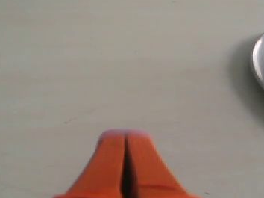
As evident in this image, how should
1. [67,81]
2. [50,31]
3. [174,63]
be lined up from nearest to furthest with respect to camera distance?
1. [67,81]
2. [174,63]
3. [50,31]

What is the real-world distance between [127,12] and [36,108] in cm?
24.5

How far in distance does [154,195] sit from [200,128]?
0.978 feet

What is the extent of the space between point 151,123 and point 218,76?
0.389 ft

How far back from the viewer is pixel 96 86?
41.7 centimetres

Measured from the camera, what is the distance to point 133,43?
1.610 feet

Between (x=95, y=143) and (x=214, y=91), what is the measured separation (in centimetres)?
15.3

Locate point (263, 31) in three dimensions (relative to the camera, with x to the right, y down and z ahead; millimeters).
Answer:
(190, -98, 532)

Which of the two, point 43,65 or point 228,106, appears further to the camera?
point 43,65

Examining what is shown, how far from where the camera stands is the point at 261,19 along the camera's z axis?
1.848ft

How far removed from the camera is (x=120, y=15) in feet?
1.800

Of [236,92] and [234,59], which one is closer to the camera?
[236,92]

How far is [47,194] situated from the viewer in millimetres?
310

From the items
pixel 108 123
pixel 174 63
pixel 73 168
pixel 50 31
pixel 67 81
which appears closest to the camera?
pixel 73 168

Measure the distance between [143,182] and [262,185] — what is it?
0.267 m

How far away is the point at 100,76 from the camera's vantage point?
16.98 inches

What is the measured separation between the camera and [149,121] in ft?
1.243

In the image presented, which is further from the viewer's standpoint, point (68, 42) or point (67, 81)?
point (68, 42)

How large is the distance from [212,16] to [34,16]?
0.270 m

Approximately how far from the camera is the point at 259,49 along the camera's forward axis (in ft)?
1.545

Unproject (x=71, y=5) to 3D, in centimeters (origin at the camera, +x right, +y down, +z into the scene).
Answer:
(-9.6, -14.8, 57.0)

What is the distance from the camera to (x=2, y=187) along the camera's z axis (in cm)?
31.3

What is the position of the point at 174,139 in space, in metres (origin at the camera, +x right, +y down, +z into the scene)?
(0.041, 0.039, 0.361)
